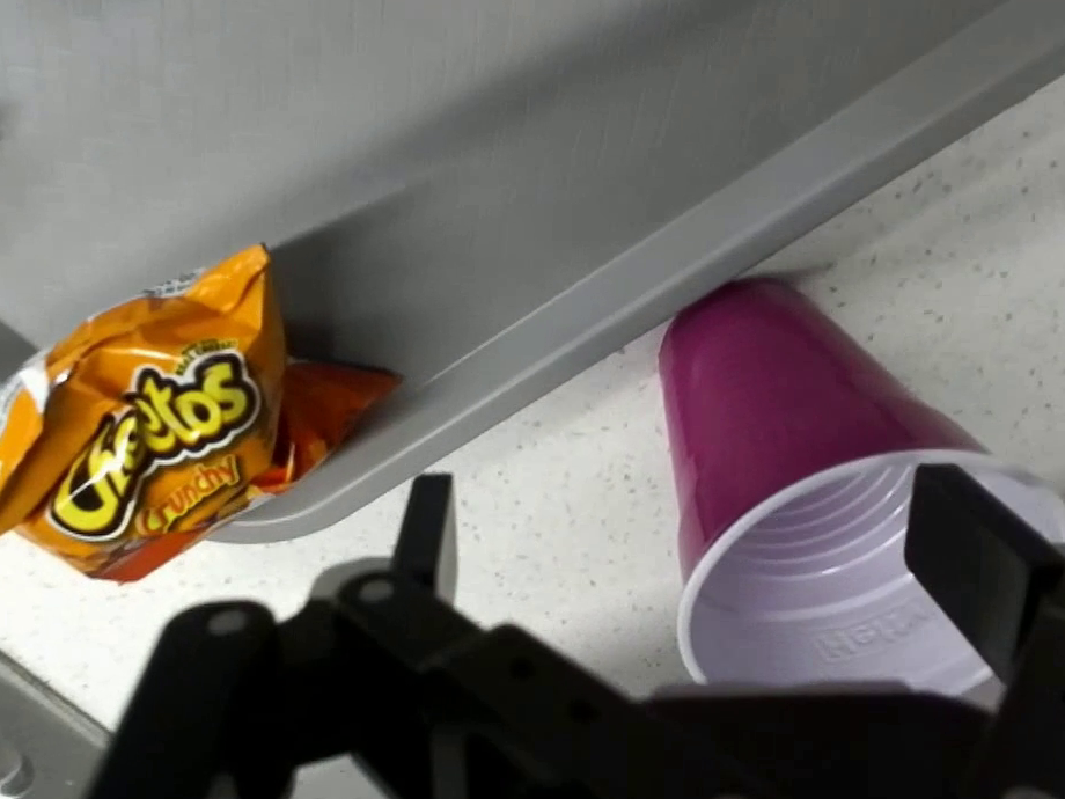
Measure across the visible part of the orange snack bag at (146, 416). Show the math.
True size ≈ 6.1 cm
Edges: (87, 321), (215, 526)
Apparent size = √((215 − 87)² + (526 − 321)²) = 242 px
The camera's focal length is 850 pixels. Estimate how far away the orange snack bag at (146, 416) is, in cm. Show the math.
Depth = focal length × true size ÷ apparent size = 850 × 6.1 ÷ 242 = 21.4 cm
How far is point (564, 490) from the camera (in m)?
0.312
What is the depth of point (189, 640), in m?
0.105
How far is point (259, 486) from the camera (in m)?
0.231
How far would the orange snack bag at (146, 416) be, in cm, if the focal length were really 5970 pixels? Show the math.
Depth = focal length × true size ÷ apparent size = 5970 × 6.1 ÷ 242 = 150.5 cm
